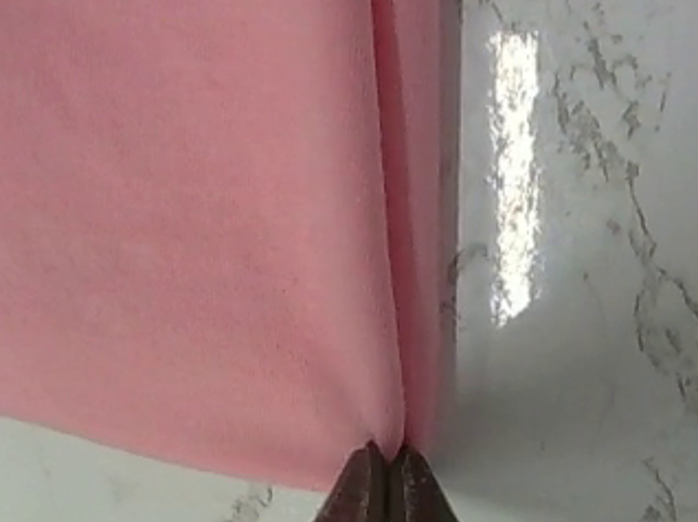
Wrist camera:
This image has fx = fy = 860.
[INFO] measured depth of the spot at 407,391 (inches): 6
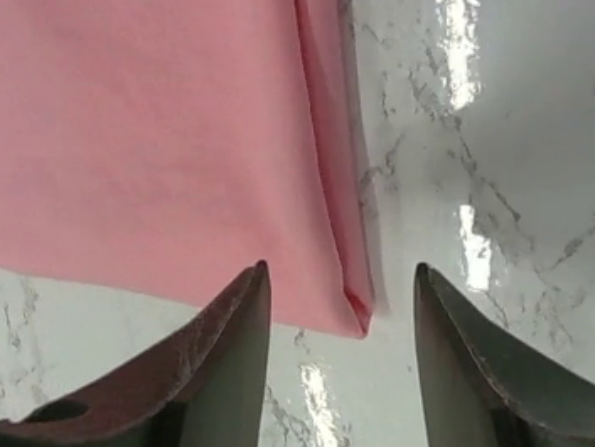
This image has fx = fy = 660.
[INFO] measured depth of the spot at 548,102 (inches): 5
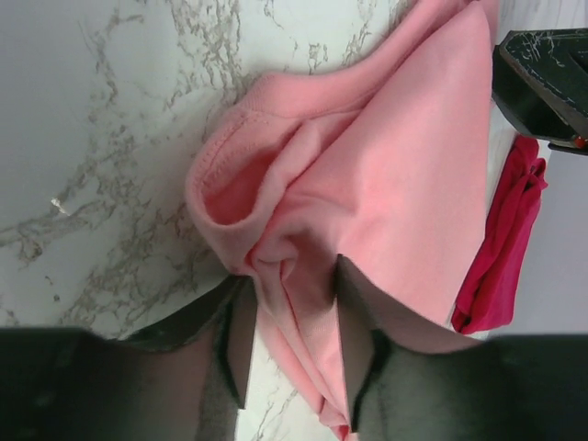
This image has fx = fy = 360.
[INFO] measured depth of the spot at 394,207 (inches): 7
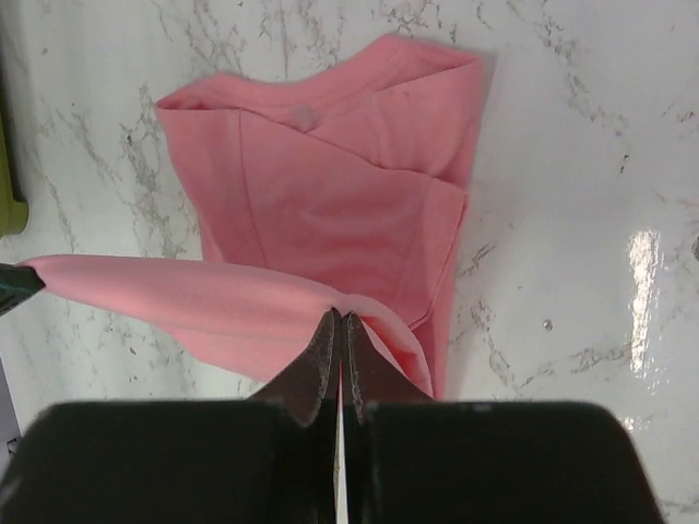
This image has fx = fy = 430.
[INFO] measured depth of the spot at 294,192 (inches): 12
